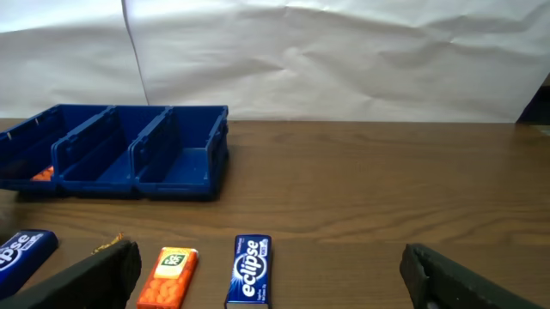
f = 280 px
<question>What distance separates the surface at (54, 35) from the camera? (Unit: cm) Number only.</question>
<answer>52.4</answer>
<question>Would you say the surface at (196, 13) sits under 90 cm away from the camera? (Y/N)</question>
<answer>Y</answer>
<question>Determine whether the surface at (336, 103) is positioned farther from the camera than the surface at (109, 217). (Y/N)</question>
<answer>Y</answer>
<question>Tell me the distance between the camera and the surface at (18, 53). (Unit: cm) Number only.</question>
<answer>54.8</answer>
